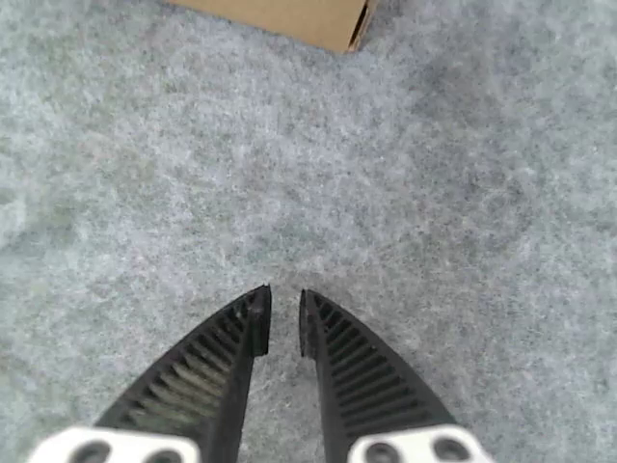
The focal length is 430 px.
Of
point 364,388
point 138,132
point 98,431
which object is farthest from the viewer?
point 138,132

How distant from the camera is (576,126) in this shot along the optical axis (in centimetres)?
15.2

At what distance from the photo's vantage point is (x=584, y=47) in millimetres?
155

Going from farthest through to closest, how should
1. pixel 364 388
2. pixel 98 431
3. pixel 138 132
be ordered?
pixel 138 132, pixel 364 388, pixel 98 431

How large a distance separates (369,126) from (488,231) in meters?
0.053

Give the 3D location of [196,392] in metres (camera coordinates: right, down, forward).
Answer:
(-0.024, 0.032, 0.088)

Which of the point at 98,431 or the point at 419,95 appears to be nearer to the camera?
the point at 98,431

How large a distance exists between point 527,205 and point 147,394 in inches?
5.06

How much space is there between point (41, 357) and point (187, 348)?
60mm

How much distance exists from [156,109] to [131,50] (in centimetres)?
2.1

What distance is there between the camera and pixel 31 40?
5.42 inches

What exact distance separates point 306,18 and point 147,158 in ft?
0.216

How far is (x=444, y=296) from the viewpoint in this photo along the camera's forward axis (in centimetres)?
14.3

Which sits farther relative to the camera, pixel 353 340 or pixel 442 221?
pixel 442 221

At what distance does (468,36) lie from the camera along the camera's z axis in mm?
151

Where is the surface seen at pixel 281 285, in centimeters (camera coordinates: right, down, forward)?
(-1.1, 1.7, 13.8)

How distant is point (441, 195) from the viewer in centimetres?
14.5

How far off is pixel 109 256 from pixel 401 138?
0.101 metres

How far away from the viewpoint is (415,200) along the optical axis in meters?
0.145

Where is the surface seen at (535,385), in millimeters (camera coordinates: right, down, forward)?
(72, 51, 144)

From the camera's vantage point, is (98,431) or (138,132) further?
(138,132)

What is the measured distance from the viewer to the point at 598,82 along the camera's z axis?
0.507 ft

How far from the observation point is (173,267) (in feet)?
0.445
